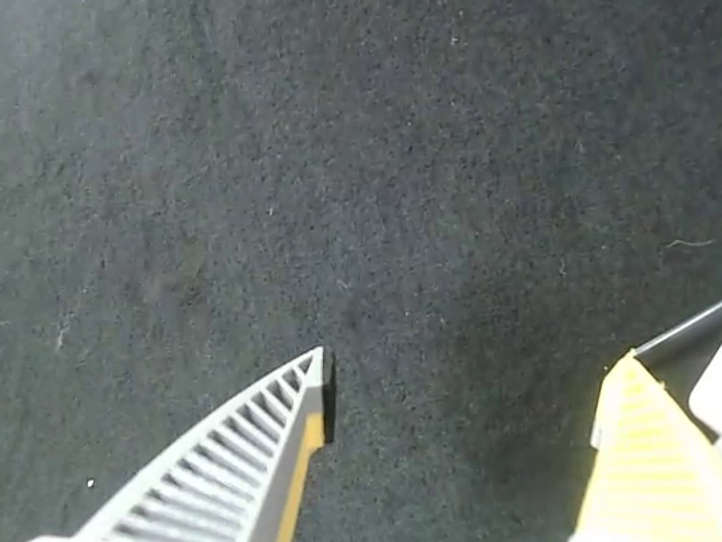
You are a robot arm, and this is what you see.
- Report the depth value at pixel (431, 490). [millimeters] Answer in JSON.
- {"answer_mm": 150}
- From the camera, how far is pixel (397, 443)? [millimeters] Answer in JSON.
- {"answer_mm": 156}
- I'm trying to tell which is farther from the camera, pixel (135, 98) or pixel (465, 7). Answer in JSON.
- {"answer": "pixel (135, 98)"}
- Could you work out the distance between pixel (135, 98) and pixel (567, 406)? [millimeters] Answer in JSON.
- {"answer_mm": 179}
